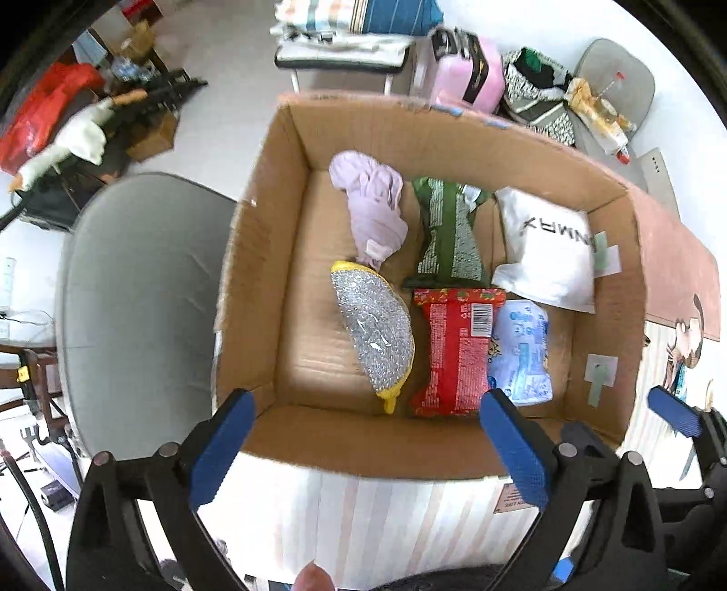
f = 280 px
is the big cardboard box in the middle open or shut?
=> open at the top
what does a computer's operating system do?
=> it manages the hardware and lets other programs run.
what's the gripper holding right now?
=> nothing
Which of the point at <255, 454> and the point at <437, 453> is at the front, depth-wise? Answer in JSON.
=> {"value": "point at <255, 454>"}
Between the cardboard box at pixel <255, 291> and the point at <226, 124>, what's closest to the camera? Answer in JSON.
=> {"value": "cardboard box at pixel <255, 291>"}
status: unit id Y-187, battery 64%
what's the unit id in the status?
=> Y-187
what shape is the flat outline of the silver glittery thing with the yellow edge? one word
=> crescent
